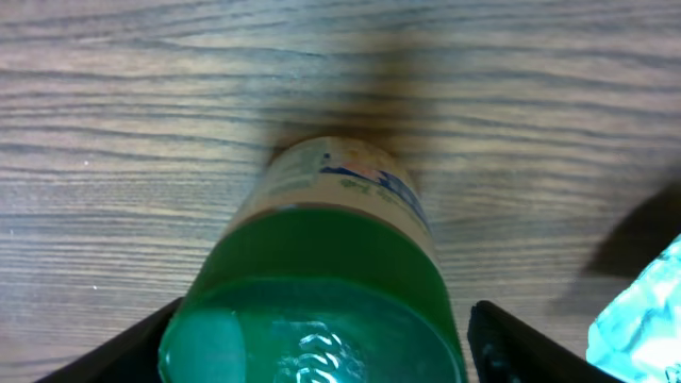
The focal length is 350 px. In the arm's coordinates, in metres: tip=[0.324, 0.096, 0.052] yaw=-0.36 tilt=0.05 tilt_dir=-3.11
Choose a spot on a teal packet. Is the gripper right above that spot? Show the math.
Teal packet: at (649, 314)
Where the gripper would land: (344, 210)
Offset right in the picture ≈ 0.113 m
Offset up in the picture ≈ -0.022 m
Picture right, in the arm's axes = (cos(yaw), sin(yaw)) = (cos(-0.36), sin(-0.36)) = (0.936, -0.352)
Picture up, in the arm's axes = (-sin(yaw), cos(yaw)) = (0.352, 0.936)
Move = offset right × picture right + offset up × picture up = 0.113 × (0.936, -0.352) + (-0.022) × (0.352, 0.936) = (0.098, -0.060) m
Target = tip + move = (0.324, 0.096) + (0.098, -0.060) = (0.422, 0.036) m
Distance to move = √(0.098² + (-0.060)²) = 0.115 m
Lined up (within 0.02 m)? 0.115 ≥ 0.02, so no
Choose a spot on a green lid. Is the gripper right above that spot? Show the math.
Green lid: at (319, 287)
Where the gripper would land: (344, 210)
Offset right in the picture ≈ -0.003 m
Offset up in the picture ≈ 0.027 m (measured parallel to the ground, though from here the point appears below the landing spot)
Picture right, in the arm's axes = (cos(yaw), sin(yaw)) = (cos(-0.36), sin(-0.36)) = (0.936, -0.352)
Picture up, in the arm's axes = (-sin(yaw), cos(yaw)) = (0.352, 0.936)
Move = offset right × picture right + offset up × picture up = -0.003 × (0.936, -0.352) + 0.027 × (0.352, 0.936) = (0.007, 0.026) m
Target = tip + move = (0.324, 0.096) + (0.007, 0.026) = (0.331, 0.122) m
Distance to move = √(0.007² + 0.026²) = 0.027 m
Lined up (within 0.02 m)? 0.027 ≥ 0.02, so no
